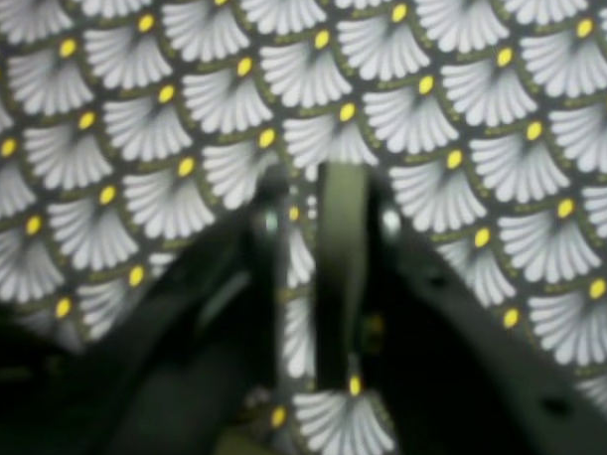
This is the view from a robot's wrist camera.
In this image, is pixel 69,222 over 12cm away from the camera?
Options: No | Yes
Yes
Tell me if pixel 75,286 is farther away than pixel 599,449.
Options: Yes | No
Yes
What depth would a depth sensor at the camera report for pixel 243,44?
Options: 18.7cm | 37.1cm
18.7cm
